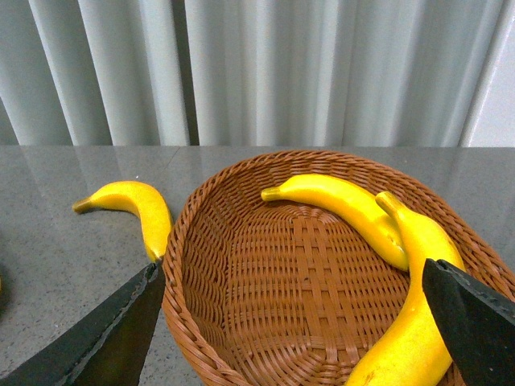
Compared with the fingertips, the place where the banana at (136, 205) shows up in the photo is higher.
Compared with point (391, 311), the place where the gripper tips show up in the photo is higher.
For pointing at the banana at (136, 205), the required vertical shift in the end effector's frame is down.
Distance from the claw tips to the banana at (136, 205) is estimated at 32 cm.
